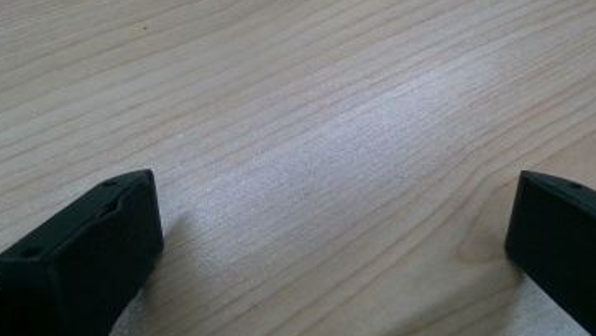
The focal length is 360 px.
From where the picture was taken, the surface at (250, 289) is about 95 mm away.
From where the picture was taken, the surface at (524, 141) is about 114 mm away.
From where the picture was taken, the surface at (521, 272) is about 96 mm away.
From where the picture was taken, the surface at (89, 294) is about 63 mm away.
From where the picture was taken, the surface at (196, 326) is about 91 mm away.
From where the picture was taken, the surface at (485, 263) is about 98 mm away.
